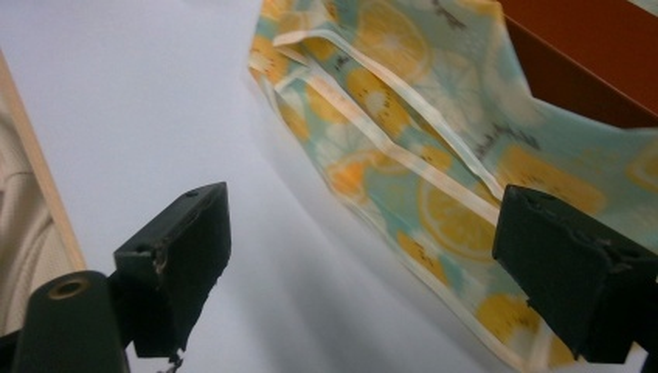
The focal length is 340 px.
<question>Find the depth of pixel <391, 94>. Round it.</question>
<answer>approximately 18 cm</answer>
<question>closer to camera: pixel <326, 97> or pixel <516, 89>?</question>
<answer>pixel <516, 89></answer>
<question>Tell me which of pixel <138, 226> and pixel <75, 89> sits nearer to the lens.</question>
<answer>pixel <138, 226></answer>
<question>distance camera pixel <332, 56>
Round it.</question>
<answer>approximately 19 cm</answer>
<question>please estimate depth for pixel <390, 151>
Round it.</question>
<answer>approximately 17 cm</answer>
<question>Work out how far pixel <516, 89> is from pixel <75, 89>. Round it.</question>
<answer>approximately 25 cm</answer>
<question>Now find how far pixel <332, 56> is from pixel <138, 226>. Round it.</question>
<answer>approximately 14 cm</answer>
